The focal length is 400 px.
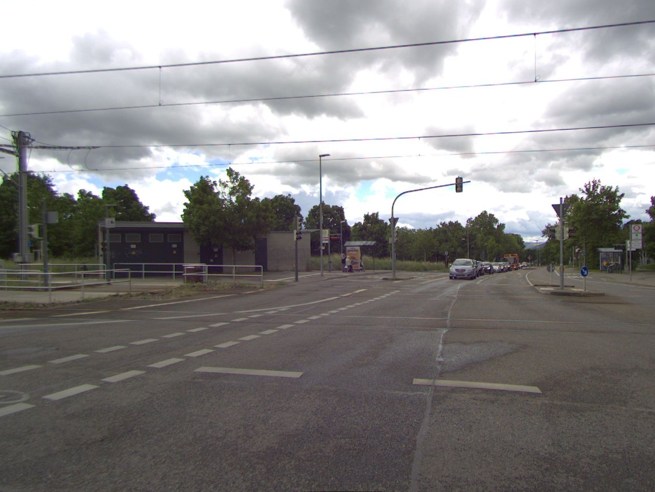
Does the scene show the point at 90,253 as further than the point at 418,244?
No

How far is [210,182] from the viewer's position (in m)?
29.3

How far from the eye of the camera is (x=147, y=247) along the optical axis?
3045 cm

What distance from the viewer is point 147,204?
1876 inches

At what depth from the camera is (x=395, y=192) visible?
1058 inches

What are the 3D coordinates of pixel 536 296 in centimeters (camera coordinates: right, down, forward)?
(794, 184, 1488)

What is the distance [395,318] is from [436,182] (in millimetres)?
17982

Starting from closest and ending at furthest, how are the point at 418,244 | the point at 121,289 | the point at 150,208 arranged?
the point at 121,289 → the point at 150,208 → the point at 418,244

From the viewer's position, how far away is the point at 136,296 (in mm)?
14881

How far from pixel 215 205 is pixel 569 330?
74.2 ft

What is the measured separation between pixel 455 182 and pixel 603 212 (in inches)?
1352

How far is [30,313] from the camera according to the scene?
36.9ft

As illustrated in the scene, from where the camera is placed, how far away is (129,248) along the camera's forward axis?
98.1 ft

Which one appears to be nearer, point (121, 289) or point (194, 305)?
point (194, 305)

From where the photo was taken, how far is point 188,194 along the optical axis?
94.0ft

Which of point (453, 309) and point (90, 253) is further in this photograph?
point (90, 253)

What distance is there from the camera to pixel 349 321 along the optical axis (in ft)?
31.1

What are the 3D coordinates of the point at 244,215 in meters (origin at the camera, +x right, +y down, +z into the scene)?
(-5.73, -2.03, 28.43)

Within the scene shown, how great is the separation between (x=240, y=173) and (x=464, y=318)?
73.2ft

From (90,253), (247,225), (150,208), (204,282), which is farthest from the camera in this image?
(150,208)

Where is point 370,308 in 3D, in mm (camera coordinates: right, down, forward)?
(1262, 1737, 11640)

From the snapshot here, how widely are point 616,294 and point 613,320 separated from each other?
744 centimetres

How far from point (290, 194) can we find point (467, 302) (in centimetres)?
4483
